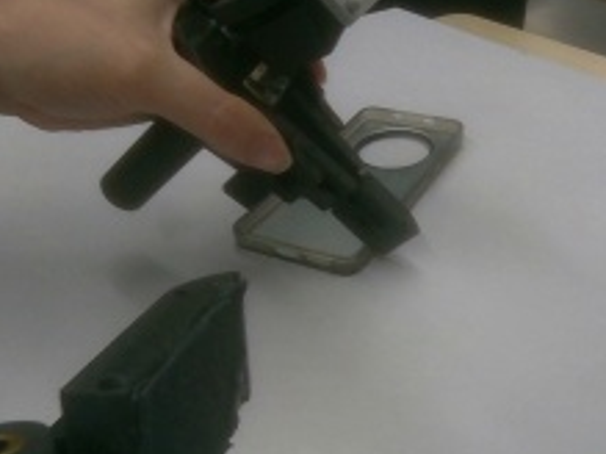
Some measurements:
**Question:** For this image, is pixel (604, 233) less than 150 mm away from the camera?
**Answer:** no

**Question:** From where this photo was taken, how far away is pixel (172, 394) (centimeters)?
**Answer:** Roughly 7.3 cm from the viewpoint.

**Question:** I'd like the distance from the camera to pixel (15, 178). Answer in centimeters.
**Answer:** 42.5 cm from the camera.

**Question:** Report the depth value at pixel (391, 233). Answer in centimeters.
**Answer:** Maybe 28.4 cm.

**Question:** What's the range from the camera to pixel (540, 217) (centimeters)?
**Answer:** Roughly 32.3 cm from the viewpoint.

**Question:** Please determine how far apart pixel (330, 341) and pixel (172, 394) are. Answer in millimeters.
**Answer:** The distance is about 197 mm.

